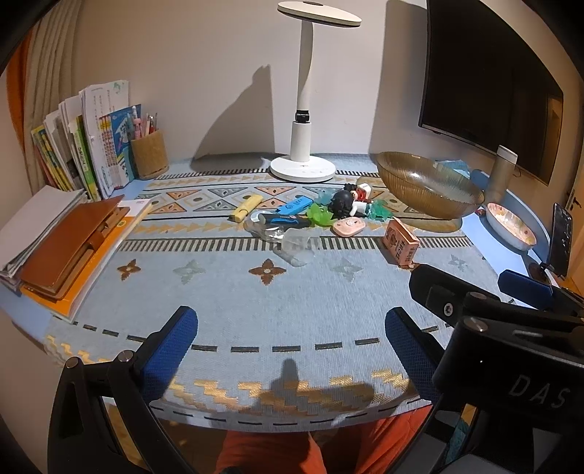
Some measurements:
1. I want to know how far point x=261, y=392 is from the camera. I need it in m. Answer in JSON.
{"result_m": 0.161}
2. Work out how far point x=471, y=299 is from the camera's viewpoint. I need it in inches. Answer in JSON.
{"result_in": 2.2}
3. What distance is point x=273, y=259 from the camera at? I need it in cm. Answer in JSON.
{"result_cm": 29.0}
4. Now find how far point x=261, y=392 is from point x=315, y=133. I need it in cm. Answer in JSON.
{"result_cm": 59.3}
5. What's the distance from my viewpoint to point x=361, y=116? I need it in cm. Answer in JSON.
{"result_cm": 52.6}
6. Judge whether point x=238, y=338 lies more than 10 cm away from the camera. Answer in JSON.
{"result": true}
